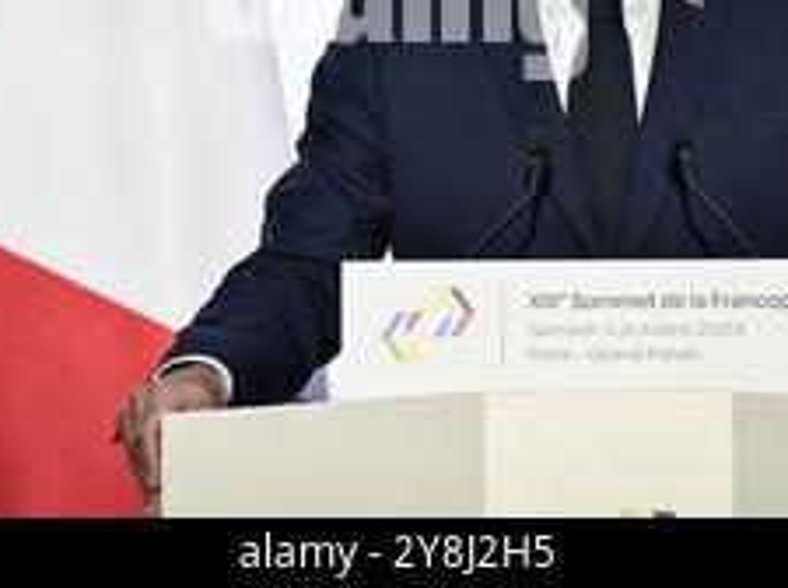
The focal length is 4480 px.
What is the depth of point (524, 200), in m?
4.277
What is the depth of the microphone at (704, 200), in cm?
432.4
